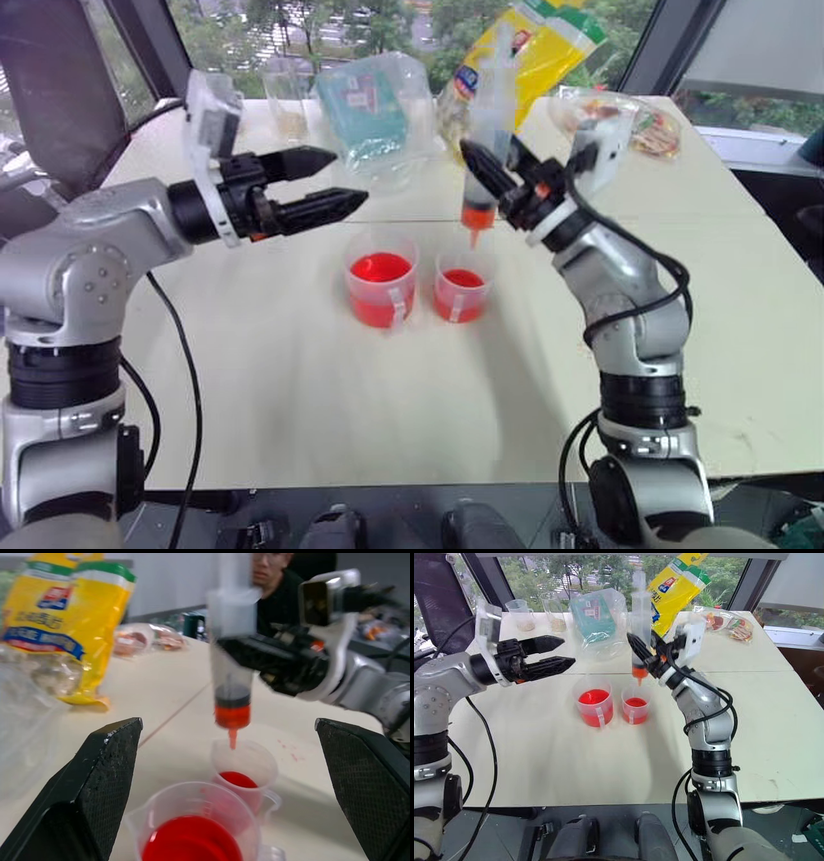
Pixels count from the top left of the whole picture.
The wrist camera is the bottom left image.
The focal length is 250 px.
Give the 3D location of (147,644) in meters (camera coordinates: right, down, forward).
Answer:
(-0.150, -0.165, 0.668)

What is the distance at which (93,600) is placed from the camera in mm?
438

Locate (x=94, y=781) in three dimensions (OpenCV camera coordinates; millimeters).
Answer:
(-27, 18, 62)

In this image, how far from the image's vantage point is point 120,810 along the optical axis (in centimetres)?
7.8

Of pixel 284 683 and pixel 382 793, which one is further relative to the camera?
pixel 284 683

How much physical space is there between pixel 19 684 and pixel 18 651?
0.09 metres

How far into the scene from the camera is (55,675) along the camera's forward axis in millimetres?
407

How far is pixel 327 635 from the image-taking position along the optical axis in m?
0.23

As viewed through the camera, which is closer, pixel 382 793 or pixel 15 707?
pixel 382 793

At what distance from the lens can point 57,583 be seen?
1.504ft

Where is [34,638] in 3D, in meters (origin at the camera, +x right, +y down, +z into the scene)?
(-0.278, -0.113, 0.411)

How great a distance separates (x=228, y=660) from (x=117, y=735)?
0.15m

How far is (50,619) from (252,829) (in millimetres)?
444

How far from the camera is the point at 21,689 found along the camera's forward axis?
0.35 meters

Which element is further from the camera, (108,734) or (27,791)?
(27,791)

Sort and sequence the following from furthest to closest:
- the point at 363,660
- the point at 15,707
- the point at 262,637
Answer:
1. the point at 15,707
2. the point at 363,660
3. the point at 262,637

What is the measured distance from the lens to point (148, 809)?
0.21 metres

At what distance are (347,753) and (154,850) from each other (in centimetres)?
18.7

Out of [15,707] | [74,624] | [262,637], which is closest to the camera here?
[262,637]

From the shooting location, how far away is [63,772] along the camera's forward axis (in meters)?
0.06

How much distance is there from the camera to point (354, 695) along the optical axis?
0.26m

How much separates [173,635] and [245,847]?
631mm

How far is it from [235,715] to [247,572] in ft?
0.41
